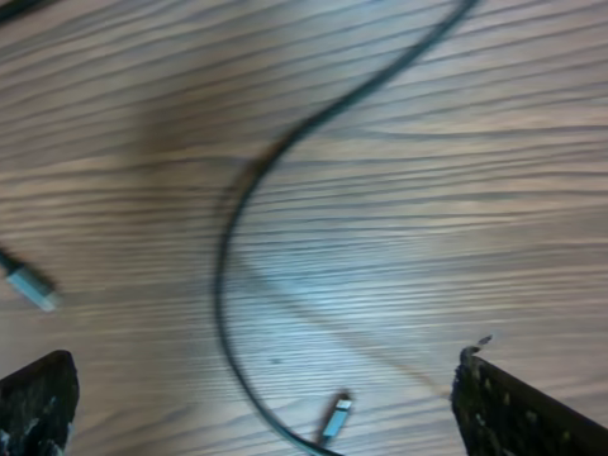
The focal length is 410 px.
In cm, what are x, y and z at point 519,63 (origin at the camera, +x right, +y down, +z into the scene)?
(9.4, -7.2, 18.8)

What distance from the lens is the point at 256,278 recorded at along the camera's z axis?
22.3cm

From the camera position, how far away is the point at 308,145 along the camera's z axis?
19.6 centimetres

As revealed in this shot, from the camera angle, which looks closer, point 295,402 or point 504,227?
point 504,227

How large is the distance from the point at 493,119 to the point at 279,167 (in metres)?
0.101

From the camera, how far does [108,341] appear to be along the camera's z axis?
234 millimetres

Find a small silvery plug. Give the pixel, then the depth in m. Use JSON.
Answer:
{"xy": [337, 416], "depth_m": 0.265}

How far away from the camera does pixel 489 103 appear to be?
19.4 cm

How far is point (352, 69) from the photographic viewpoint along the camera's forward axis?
0.185m

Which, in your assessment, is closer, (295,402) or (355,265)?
(355,265)

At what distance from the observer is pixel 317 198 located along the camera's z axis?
207 mm

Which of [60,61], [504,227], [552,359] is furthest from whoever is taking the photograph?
[552,359]

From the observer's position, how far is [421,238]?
0.219 m

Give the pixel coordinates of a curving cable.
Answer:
(221, 264)

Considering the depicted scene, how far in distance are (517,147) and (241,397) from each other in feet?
0.682

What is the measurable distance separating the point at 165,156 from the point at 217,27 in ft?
0.207

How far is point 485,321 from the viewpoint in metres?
0.242

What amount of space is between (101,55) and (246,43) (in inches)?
2.54

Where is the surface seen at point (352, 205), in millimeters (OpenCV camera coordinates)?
(24, -11, 210)
